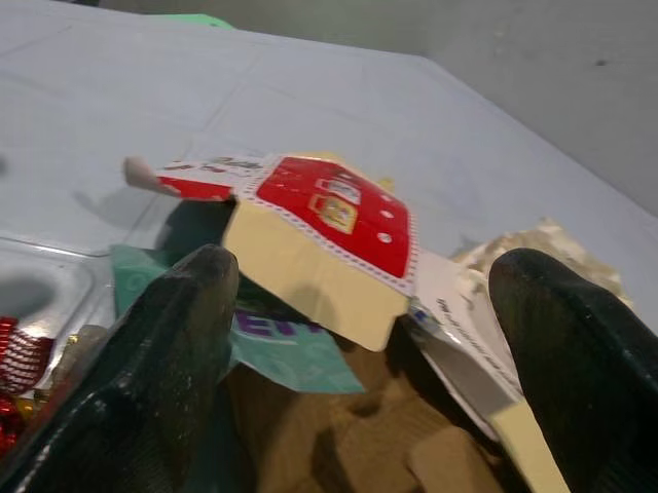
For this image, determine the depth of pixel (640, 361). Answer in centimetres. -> Somewhere near 5.9 centimetres.
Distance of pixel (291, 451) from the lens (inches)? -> Roughly 5.0 inches from the viewpoint.
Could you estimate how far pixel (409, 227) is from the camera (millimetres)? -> That's 206 millimetres.
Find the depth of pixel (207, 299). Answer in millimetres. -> It's roughly 79 millimetres from the lens.
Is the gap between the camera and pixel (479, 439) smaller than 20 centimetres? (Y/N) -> Y
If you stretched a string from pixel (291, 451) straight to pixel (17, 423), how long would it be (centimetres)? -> Close to 7.6 centimetres.
